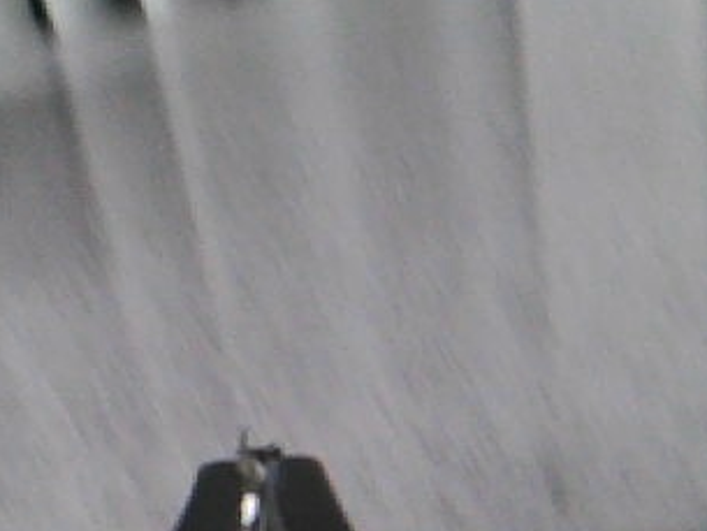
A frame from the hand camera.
What is the distance between the camera and pixel <207, 515>?
a. 0.055m
b. 0.310m
c. 0.174m
d. 0.098m
d.

From this vantage point, how far off is pixel <309, 177>?
a. 0.221m
b. 0.055m
c. 0.111m
d. 0.441m
d.

Roughly how far is pixel <309, 177> from pixel <219, 508> in the actual scene?
a. 0.235m
b. 0.109m
c. 0.160m
d. 0.346m
d.

Between pixel <207, 515> and pixel <385, 416>, how far is it?
a. 0.192m
b. 0.049m
c. 0.097m
d. 0.025m
a.

depth from camera for pixel <214, 399>
a. 0.307m
b. 1.238m
c. 0.617m
d. 2.486m
a.

is the camera less than 0.2m away from pixel <117, 453>
a. Yes
b. No
b.

